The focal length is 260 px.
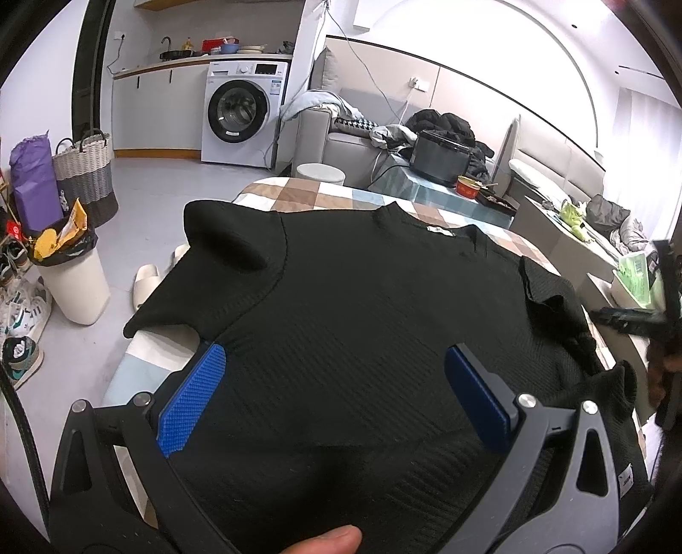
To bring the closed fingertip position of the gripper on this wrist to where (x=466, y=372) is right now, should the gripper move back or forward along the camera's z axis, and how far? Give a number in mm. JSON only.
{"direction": "back", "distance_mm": 44}

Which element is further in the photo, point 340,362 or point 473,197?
point 473,197

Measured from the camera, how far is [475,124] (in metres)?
2.315

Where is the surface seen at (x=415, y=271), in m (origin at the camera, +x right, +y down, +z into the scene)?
(0.123, 0.003, 0.374)

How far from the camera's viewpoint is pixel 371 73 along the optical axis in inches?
83.08

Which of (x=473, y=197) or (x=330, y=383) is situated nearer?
(x=330, y=383)

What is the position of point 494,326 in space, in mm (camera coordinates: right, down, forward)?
(228, 80, 310)

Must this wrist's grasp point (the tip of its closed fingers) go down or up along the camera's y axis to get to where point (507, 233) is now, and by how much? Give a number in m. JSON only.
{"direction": "up", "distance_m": 0.148}

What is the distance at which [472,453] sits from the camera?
0.162 meters

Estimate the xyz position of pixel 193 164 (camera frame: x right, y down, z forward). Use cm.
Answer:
(-128.7, -97.5, 206.4)

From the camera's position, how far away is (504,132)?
90.98 inches

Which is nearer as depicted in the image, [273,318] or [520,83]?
[273,318]

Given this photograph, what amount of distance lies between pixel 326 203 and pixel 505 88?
3177 mm

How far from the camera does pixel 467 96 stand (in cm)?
214.8

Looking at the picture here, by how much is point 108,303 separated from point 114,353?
0.266 meters

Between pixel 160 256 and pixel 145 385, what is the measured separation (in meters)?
1.128

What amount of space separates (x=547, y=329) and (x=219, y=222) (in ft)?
1.746

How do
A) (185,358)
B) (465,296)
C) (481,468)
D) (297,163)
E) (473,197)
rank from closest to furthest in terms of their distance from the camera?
1. (481,468)
2. (185,358)
3. (465,296)
4. (473,197)
5. (297,163)

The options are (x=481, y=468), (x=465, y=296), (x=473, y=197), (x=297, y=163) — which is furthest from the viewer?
(x=297, y=163)

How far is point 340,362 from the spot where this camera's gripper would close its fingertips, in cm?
11.2

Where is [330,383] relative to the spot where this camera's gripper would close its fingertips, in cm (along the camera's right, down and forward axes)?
(-0.1, 6.4, 8.0)

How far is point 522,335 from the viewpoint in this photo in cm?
30.4

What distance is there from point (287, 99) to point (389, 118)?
1.118 meters

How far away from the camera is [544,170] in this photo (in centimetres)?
235.5

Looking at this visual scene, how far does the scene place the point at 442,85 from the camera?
2.121m

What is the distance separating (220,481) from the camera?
0.401ft

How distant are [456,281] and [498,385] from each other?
1.091ft
